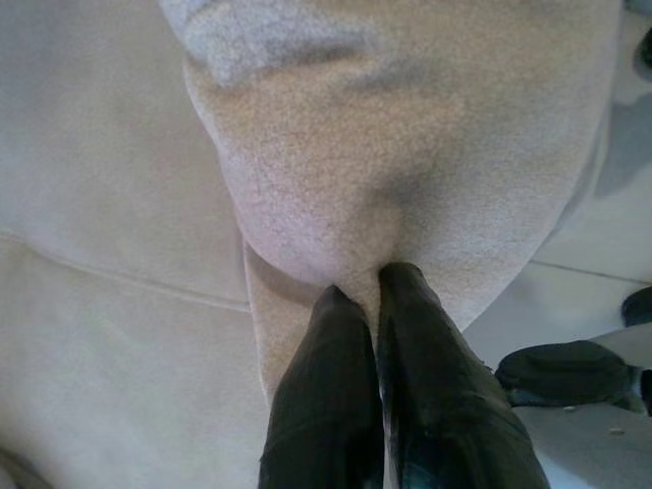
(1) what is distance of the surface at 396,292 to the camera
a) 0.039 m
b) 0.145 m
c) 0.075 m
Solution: c) 0.075 m
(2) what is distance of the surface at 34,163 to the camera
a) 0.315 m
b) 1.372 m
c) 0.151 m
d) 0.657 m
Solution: a) 0.315 m
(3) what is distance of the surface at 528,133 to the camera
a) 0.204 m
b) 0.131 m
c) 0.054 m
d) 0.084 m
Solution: d) 0.084 m
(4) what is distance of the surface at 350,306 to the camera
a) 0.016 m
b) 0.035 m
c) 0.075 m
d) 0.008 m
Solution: c) 0.075 m
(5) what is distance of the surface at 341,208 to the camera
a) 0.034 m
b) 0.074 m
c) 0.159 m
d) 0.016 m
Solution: b) 0.074 m
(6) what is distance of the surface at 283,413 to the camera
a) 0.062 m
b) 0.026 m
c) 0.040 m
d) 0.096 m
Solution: a) 0.062 m
